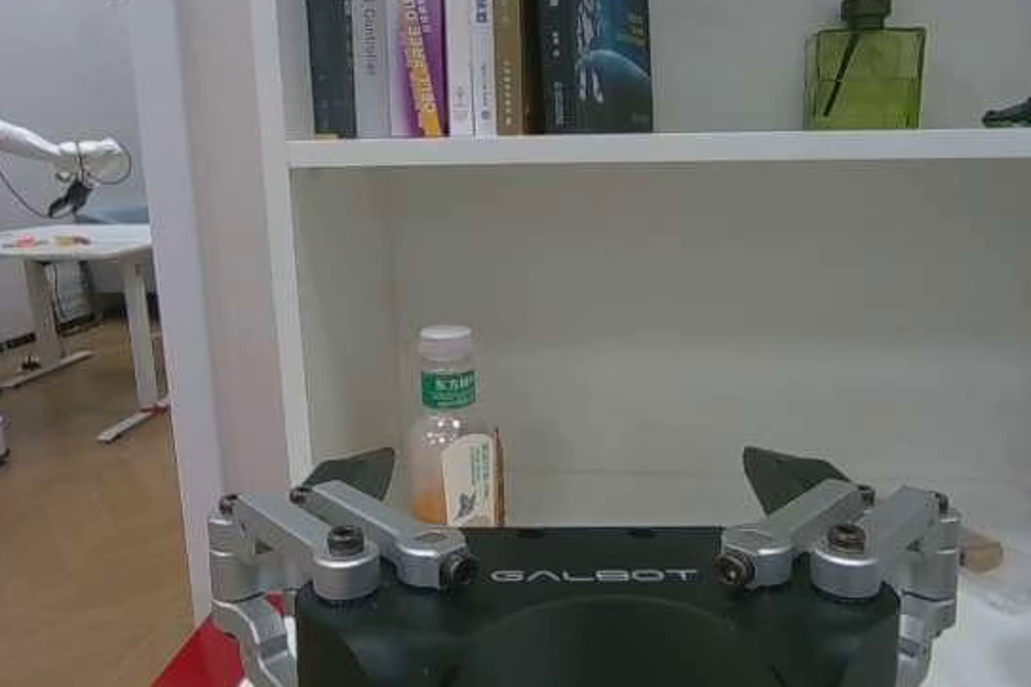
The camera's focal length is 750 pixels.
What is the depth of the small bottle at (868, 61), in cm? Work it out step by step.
Actual size ≈ 9.6 cm
Edge pixels: (807, 61), (923, 61)
Size in the image = 923 − 807 = 116 px
Distance = focal length × actual size ÷ size in the image = 750 × 9.6 ÷ 116 = 62.1 cm
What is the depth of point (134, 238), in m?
3.302
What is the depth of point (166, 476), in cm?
234.6
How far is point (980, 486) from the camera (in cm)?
73.1
